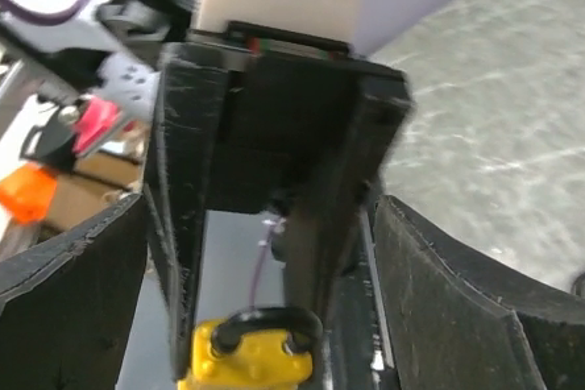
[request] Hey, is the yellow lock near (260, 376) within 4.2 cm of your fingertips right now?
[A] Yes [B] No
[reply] B
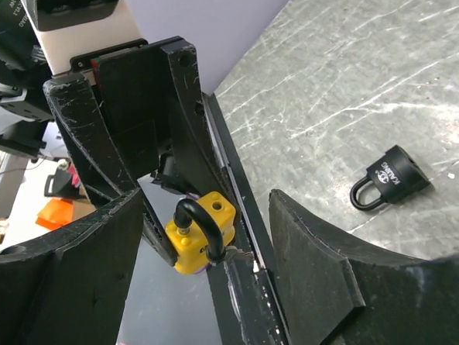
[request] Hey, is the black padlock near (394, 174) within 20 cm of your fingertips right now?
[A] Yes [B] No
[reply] B
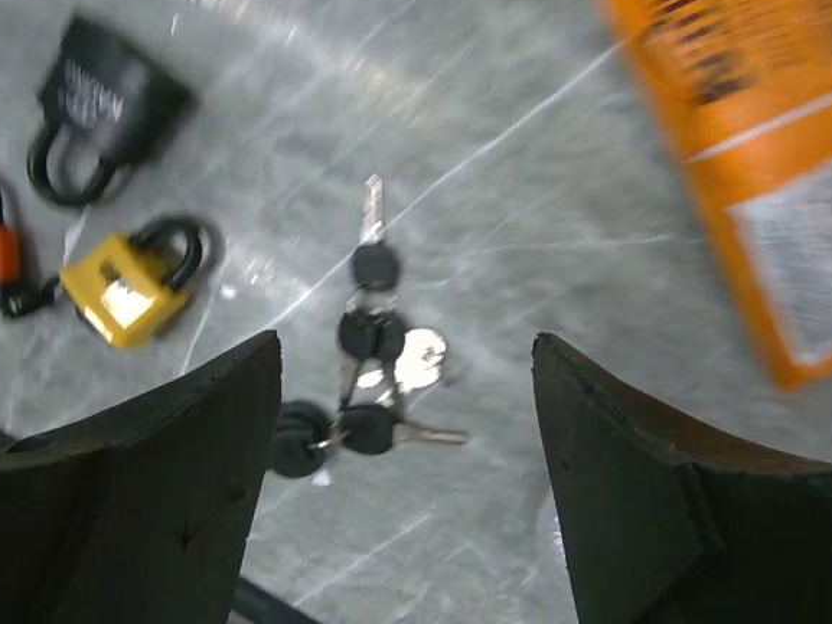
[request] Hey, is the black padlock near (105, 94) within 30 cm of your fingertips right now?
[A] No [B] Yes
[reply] B
